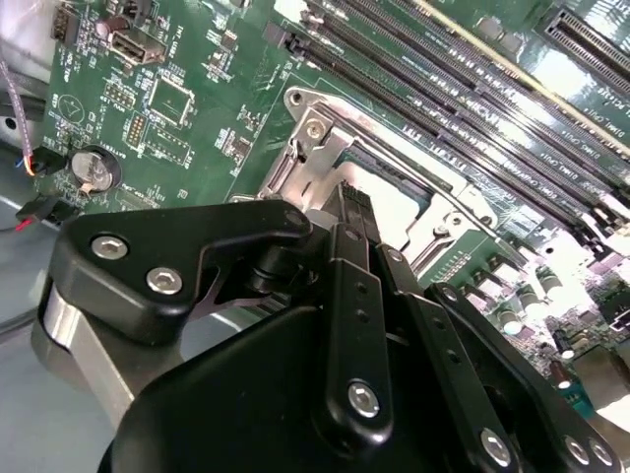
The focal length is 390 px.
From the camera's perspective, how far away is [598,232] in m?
0.151

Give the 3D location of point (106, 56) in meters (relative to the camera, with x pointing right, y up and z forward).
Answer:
(-0.085, 0.072, 0.157)

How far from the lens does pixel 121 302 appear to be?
2.65 inches

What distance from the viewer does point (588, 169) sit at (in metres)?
0.146

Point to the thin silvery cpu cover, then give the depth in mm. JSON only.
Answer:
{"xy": [306, 168], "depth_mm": 159}

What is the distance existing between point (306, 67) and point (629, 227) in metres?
0.134

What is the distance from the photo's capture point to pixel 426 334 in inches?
3.48

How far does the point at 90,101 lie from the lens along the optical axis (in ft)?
0.553

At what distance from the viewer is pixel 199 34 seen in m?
0.147

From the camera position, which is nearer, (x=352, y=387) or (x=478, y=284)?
(x=352, y=387)

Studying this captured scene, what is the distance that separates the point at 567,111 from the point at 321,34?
9.2 cm

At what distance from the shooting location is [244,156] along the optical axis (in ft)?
0.555

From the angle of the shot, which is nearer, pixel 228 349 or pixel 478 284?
pixel 228 349

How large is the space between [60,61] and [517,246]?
8.20 inches

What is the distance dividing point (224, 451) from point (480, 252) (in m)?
0.150

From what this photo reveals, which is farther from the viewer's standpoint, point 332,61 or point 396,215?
point 396,215

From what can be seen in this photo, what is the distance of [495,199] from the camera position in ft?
0.524

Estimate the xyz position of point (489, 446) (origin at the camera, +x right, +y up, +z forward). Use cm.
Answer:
(2.9, -3.5, 6.4)
